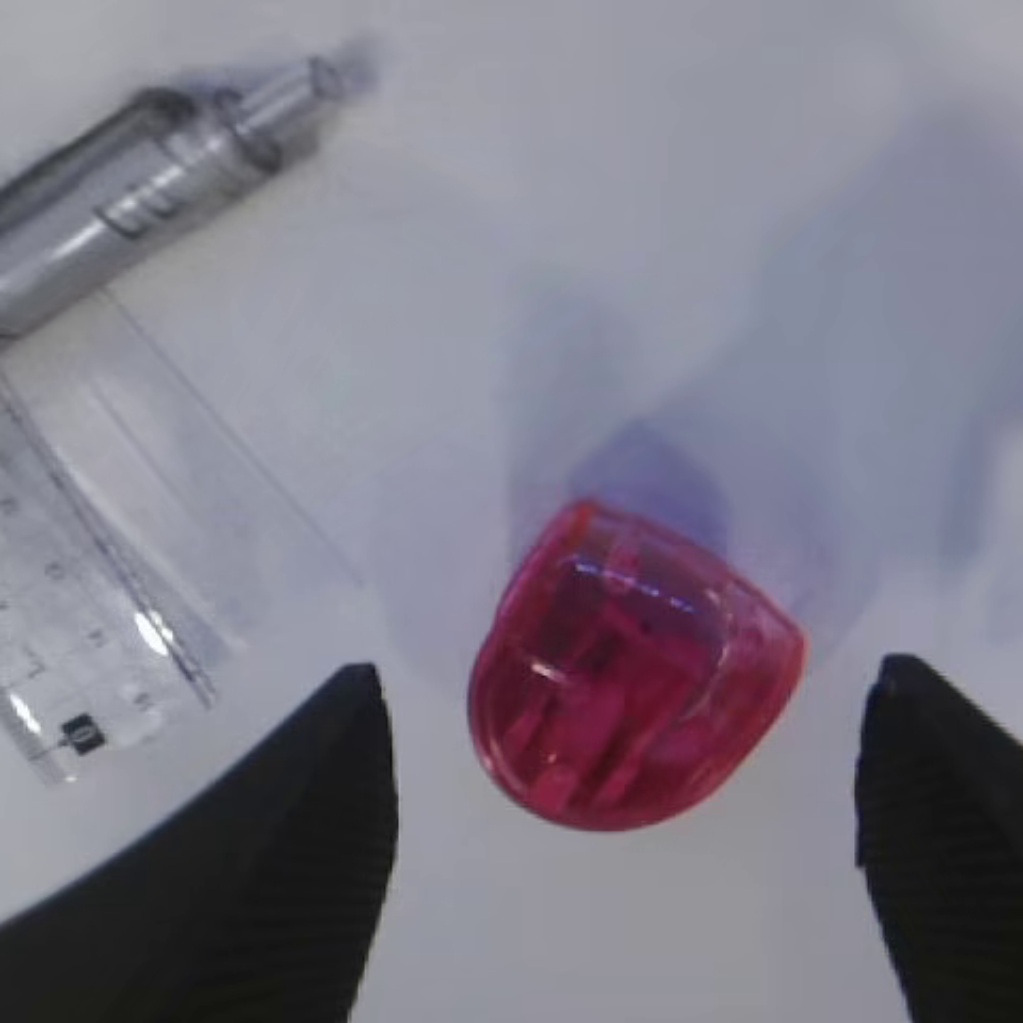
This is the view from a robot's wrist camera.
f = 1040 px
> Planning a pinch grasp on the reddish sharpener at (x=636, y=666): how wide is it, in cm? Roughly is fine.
4 cm
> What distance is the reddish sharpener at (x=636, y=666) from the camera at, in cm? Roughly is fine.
13 cm
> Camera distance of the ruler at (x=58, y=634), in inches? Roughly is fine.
5 in
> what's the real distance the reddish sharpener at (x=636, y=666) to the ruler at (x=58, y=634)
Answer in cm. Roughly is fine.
7 cm
